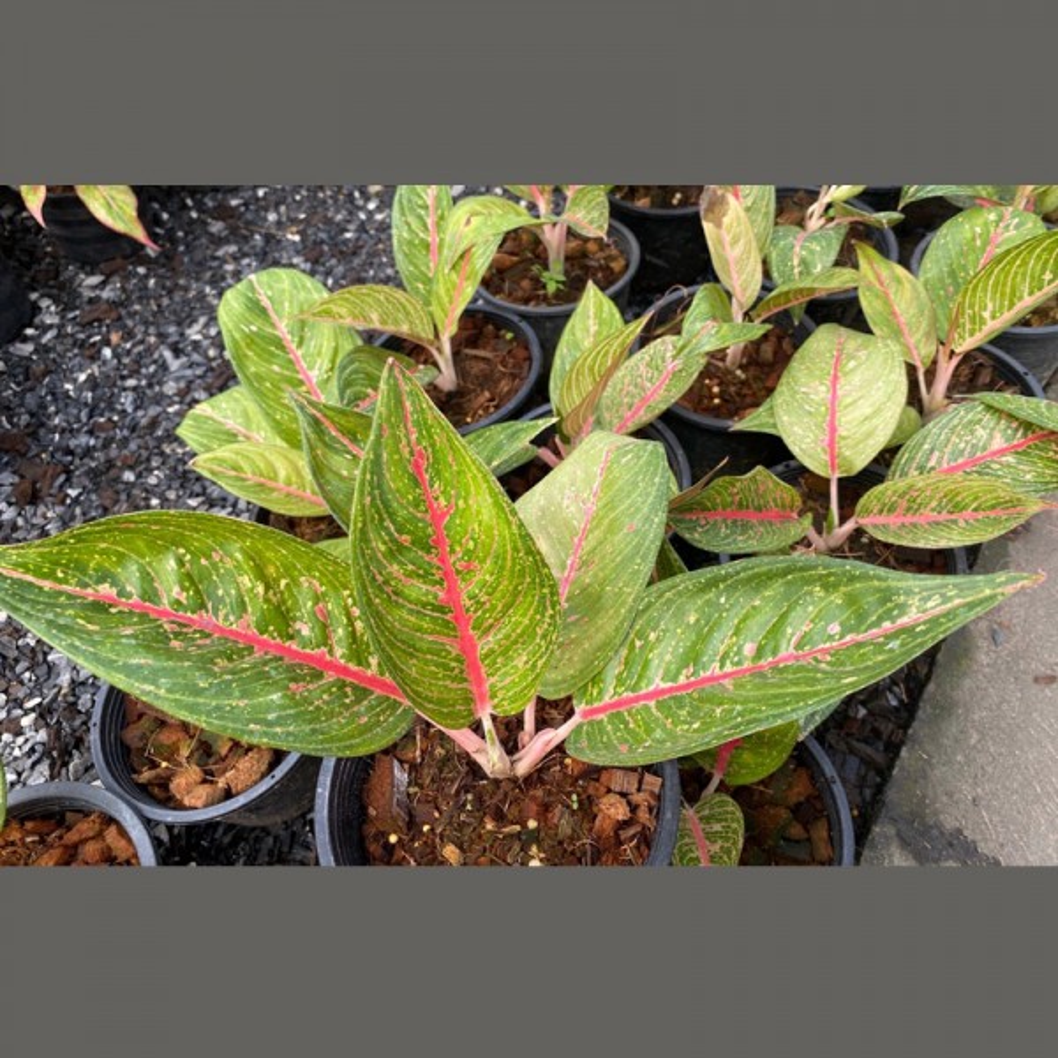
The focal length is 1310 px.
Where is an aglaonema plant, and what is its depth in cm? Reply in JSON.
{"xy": [850, 434], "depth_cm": 70.6}
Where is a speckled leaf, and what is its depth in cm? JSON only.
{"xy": [764, 649], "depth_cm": 50.0}
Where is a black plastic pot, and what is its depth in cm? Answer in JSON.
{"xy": [350, 813], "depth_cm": 61.5}
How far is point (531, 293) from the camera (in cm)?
91.4
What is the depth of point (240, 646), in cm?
49.5
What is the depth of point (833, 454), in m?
0.710
